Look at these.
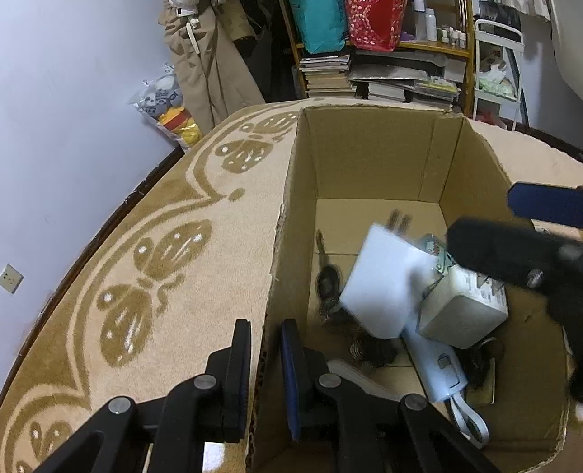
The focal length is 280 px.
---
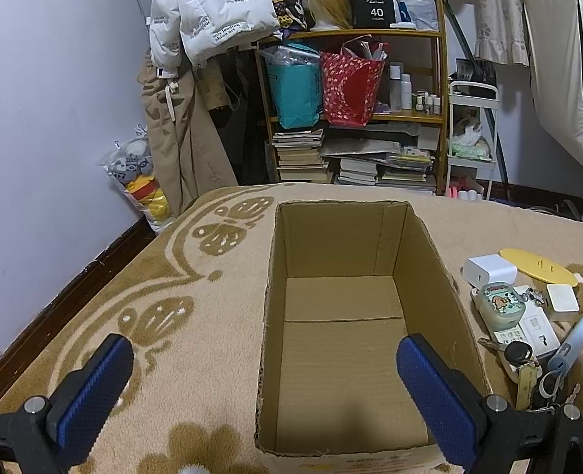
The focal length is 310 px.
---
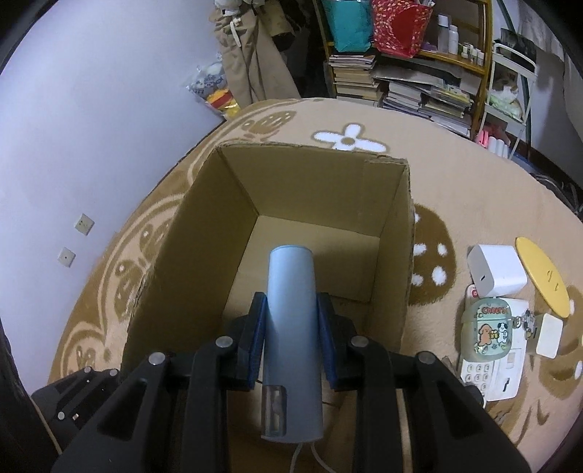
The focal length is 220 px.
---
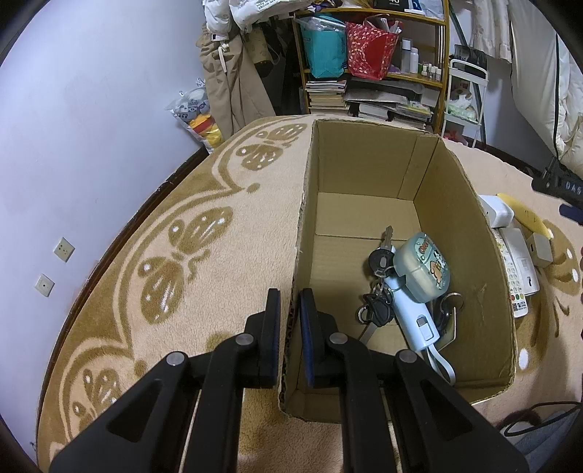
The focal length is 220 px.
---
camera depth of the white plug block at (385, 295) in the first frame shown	160 millimetres
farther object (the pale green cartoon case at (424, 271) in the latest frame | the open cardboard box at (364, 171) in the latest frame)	the open cardboard box
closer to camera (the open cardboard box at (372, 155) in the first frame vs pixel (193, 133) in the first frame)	the open cardboard box at (372, 155) in the first frame
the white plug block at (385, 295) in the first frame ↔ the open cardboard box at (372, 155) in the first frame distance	132 millimetres
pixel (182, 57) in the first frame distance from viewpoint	836 millimetres
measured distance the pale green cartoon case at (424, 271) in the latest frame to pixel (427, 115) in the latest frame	1044 millimetres
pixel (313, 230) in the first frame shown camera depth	249 millimetres
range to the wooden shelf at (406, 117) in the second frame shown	1025 millimetres
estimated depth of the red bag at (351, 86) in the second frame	923 millimetres
